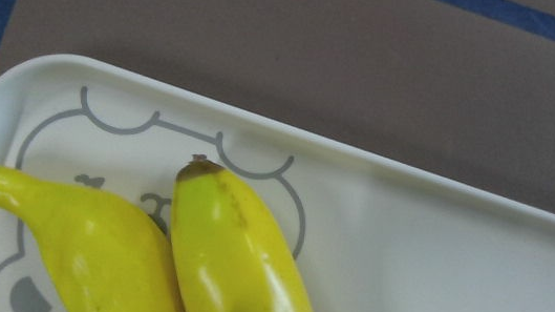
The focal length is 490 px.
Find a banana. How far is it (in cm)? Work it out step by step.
Location: (238, 277)
Opposite edges: (176, 268), (283, 236)
Apparent span = sqrt((283 - 176)^2 + (268 - 236)^2) = 112 px
Real span ≈ 3.6 cm
Distance from the camera = focal length * real span / apparent span = 490 * 3.6 / 112 = 15.8 cm
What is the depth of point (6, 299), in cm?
18.3
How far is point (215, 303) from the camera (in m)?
0.154
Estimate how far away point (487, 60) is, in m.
0.197
